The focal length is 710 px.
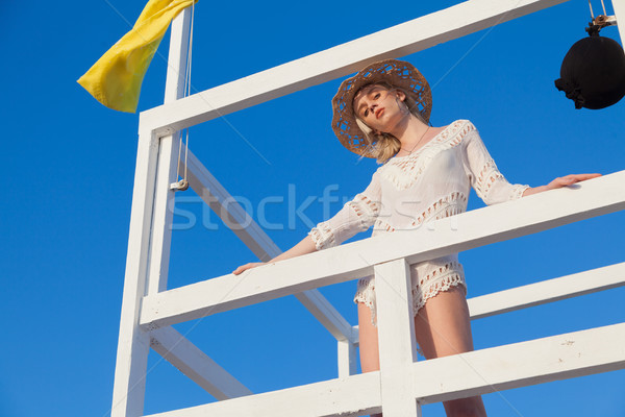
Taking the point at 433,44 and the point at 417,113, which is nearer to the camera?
the point at 433,44

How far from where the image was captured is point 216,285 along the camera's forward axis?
89.7 inches

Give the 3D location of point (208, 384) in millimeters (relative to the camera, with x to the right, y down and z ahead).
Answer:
(-390, 660, 2682)

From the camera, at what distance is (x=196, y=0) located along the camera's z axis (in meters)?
3.28

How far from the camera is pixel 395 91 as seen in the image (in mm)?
2934

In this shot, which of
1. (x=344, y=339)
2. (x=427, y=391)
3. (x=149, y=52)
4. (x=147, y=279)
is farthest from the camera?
(x=344, y=339)

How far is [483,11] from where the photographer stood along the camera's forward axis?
2.38 metres

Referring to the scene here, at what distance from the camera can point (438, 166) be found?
2535 millimetres

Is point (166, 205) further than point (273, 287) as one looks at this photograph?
Yes

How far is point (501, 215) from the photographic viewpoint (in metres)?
1.96

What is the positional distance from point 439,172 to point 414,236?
0.55 meters

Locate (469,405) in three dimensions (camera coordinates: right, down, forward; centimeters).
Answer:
(47, 59, 215)

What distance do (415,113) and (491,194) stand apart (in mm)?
691

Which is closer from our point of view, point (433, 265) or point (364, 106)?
point (433, 265)

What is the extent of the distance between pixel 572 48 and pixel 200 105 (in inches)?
53.5

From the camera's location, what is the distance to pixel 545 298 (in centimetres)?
361

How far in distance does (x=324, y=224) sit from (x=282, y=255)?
23 cm

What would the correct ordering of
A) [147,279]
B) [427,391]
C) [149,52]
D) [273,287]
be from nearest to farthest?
1. [427,391]
2. [273,287]
3. [147,279]
4. [149,52]

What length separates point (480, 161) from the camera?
2566mm

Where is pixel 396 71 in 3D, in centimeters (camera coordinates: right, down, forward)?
(34, -55, 288)

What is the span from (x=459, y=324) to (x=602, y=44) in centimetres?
96

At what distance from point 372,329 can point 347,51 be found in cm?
100

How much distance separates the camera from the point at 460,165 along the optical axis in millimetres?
2578
